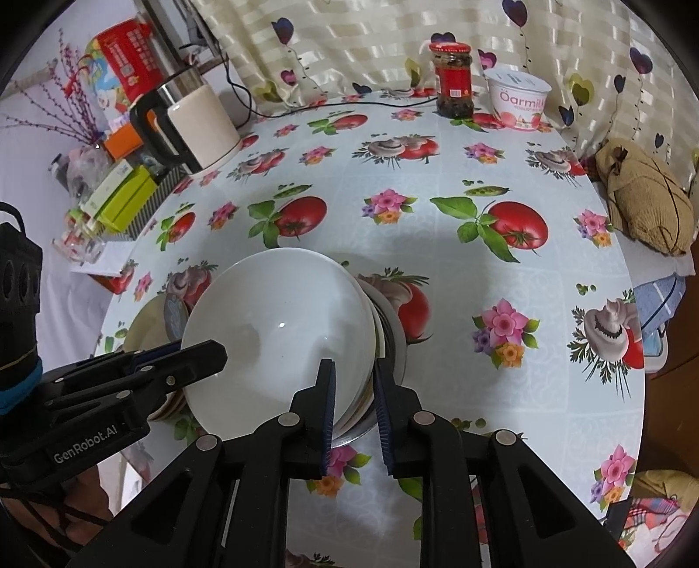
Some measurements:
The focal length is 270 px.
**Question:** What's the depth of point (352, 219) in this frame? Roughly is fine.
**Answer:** About 11in.

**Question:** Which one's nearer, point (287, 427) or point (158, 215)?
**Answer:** Point (287, 427).

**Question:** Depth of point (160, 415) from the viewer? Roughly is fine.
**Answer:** About 8in.

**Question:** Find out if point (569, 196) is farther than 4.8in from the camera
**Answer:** Yep.

